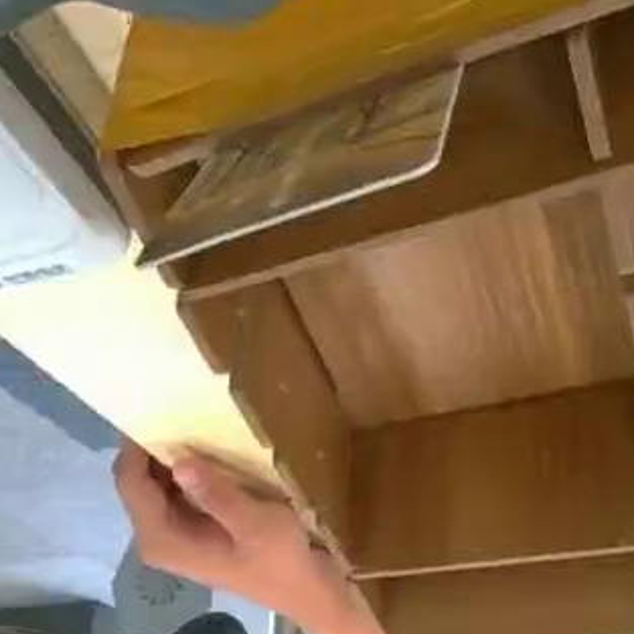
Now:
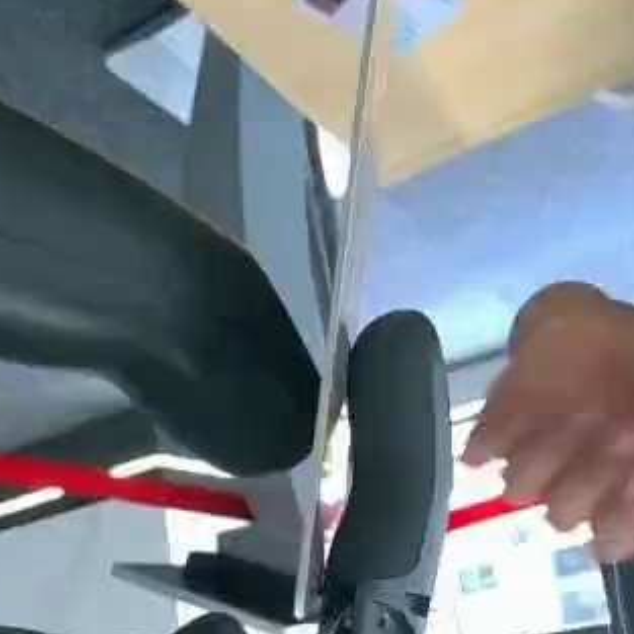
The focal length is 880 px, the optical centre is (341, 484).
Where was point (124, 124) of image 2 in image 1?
hidden
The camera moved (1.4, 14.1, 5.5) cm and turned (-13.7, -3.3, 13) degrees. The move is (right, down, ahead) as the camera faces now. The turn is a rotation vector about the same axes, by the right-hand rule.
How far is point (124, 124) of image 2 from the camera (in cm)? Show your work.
Same point in image 1: hidden, so can't triangulate
Depth by eye ≈ 172.2 cm
